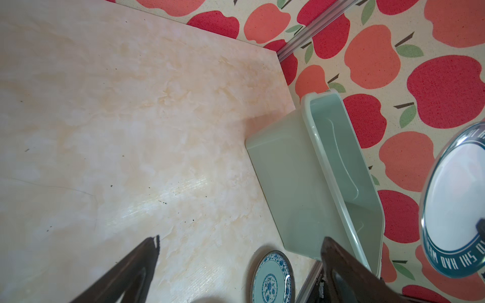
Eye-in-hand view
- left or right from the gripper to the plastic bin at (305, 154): right
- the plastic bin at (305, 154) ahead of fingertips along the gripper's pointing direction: 23 cm
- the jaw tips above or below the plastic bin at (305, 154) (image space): below
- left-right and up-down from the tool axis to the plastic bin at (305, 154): right 13 cm / down 7 cm
